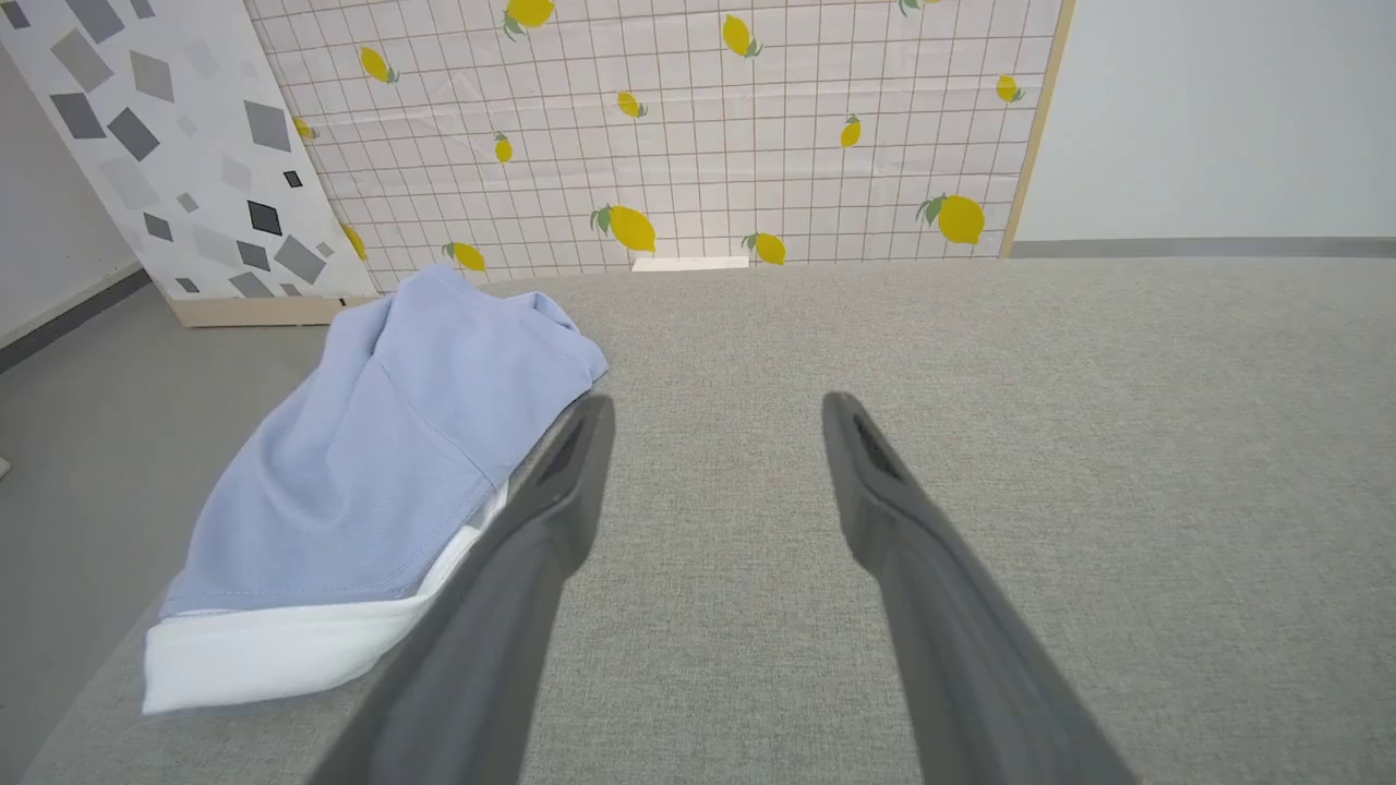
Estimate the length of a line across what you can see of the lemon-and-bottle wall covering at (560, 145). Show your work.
Actual span ≈ 124.0 cm
Edges: (307, 145), (1027, 145)
Span in pixels = 1027 - 307 = 720 px
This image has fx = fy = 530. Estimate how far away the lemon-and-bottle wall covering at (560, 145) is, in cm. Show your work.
Depth = focal length · actual span / span in pixels = 530 · 124.0 / 720 = 91.3 cm
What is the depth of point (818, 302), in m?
0.42
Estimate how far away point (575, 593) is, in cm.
23.6
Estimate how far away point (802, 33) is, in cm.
77.9
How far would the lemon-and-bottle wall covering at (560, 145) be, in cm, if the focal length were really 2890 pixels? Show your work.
Depth = focal length · actual span / span in pixels = 2890 · 124.0 / 720 = 497.7 cm
